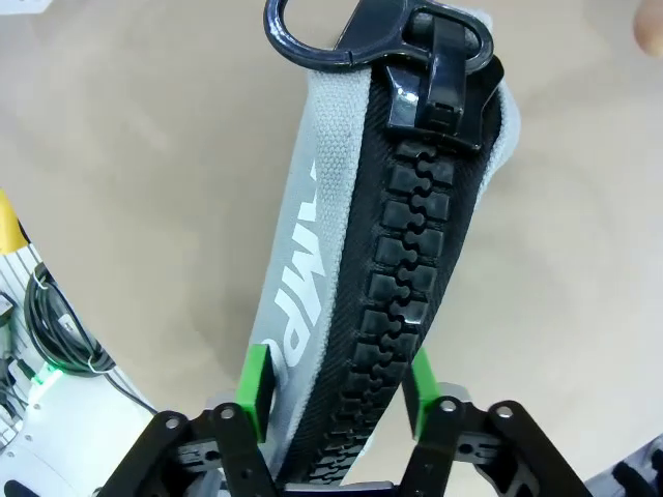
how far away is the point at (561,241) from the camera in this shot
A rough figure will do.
About 17 centimetres.
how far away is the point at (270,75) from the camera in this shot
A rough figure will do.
About 15 centimetres.
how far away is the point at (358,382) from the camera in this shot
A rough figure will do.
About 9 centimetres.
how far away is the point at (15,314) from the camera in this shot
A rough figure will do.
About 39 centimetres.
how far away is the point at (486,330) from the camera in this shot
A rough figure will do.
About 19 centimetres.
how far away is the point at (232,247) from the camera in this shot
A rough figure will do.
About 18 centimetres.
